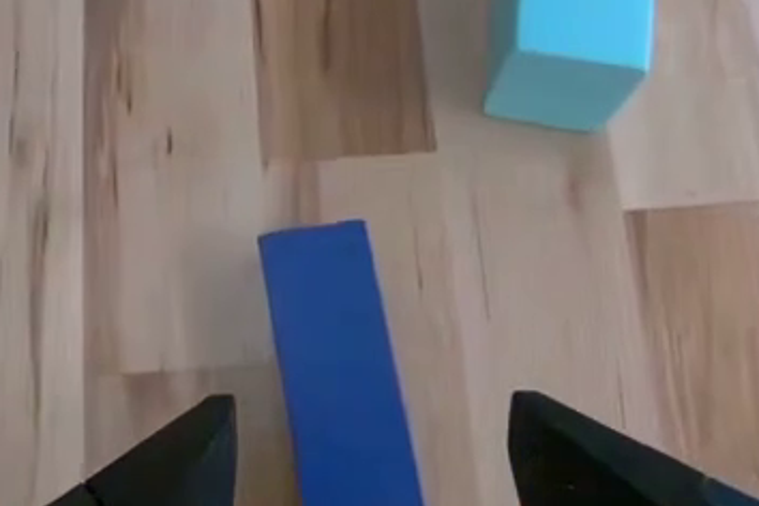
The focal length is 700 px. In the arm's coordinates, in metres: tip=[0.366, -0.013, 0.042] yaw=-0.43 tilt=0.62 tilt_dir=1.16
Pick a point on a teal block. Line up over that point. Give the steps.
Teal block: at (575, 11)
Where the gripper would land: (368, 438)
Offset right in the picture ~ 0.045 m
Offset up in the picture ~ 0.089 m
Picture right, in the arm's axes = (cos(yaw), sin(yaw)) = (cos(-0.43), sin(-0.43)) = (0.909, -0.417)
Picture up, in the arm's axes = (-sin(yaw), cos(yaw)) = (0.417, 0.909)
Move = offset right * picture right + offset up * picture up = 0.045 * (0.909, -0.417) + 0.089 * (0.417, 0.909) = (0.078, 0.062) m
Target = tip + move = (0.366, -0.013) + (0.078, 0.062) = (0.444, 0.049) m
Length of the move = sqrt(0.078**2 + 0.062**2) = 0.100 m
Already lined up (within 0.02 m)? 0.100 >= 0.02, so no
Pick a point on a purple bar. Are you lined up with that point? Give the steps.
Purple bar: at (346, 406)
Where the gripper would land: (368, 438)
Offset right in the picture ~ -0.005 m
Offset up in the picture ~ 0.006 m
Picture right, in the arm's axes = (cos(yaw), sin(yaw)) = (cos(-0.43), sin(-0.43)) = (0.909, -0.417)
Picture up, in the arm's axes = (-sin(yaw), cos(yaw)) = (0.417, 0.909)
Move = offset right * picture right + offset up * picture up = -0.005 * (0.909, -0.417) + 0.006 * (0.417, 0.909) = (-0.002, 0.008) m
Target = tip + move = (0.366, -0.013) + (-0.002, 0.008) = (0.364, -0.005) m
Length of the move = sqrt((-0.002)**2 + 0.008**2) = 0.008 m
Lined up (within 0.02 m)? 0.008 < 0.02, so yes
